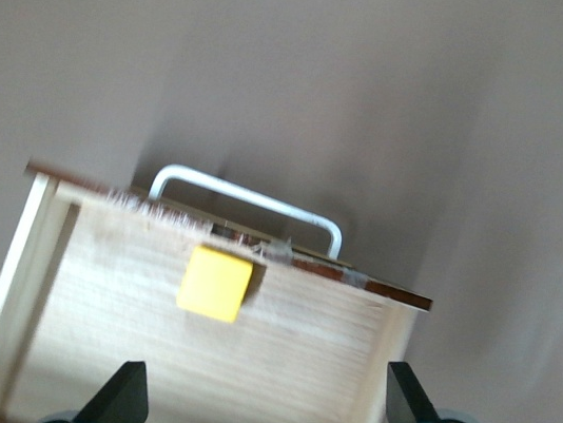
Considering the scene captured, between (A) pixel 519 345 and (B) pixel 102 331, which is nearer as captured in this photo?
(B) pixel 102 331

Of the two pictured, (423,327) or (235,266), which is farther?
(423,327)

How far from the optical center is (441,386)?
50.6 cm

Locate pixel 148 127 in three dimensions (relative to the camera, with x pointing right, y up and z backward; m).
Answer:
(-0.153, 0.097, -0.474)

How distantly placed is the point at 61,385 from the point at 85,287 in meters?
0.090

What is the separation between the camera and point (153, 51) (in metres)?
0.469

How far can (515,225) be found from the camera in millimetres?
496

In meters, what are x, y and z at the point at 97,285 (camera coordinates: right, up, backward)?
(-0.167, -0.067, -0.373)

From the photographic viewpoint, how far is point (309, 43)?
474 mm

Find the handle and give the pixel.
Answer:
[248, 197]

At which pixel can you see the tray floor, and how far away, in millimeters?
[216, 371], 384 millimeters

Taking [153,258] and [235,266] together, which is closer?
[235,266]

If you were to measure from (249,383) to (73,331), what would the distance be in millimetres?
168

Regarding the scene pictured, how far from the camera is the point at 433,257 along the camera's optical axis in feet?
1.627

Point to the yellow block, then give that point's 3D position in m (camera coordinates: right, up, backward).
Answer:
(214, 284), at (-0.054, -0.059, -0.334)

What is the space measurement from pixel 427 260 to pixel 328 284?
0.177 m

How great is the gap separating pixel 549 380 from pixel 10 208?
69.6cm

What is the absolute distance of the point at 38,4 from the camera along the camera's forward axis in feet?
1.517

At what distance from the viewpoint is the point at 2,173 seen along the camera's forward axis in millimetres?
472

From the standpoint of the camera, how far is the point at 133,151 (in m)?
0.476
